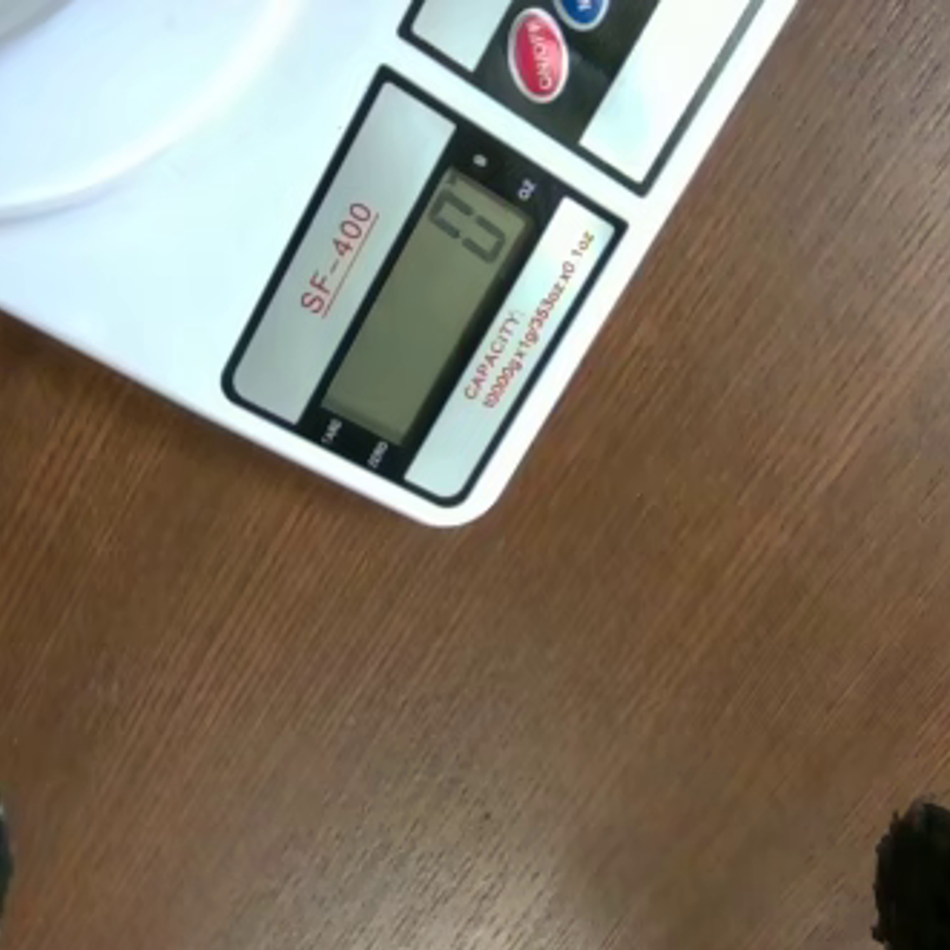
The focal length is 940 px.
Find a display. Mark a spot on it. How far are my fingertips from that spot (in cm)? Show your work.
Where the fingertips would meet: pixel (451, 848), depth ≈ 9.5 cm
Display: pixel (469, 231), depth ≈ 18.0 cm
Ahead = object depth - fingertip depth = 18.0 - 9.5 = 8.5 cm
Right of the fingertips ≈ 0.3 cm
Down from the fingertips ≈ -8.9 cm
Distance = sqrt(ahead^2 + right^2 + down^2) = sqrt(8.5^2 + 0.3^2 + (-8.9)^2) = 12.3 cm
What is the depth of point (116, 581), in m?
0.215
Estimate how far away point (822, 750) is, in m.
0.239
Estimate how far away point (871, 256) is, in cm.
20.4
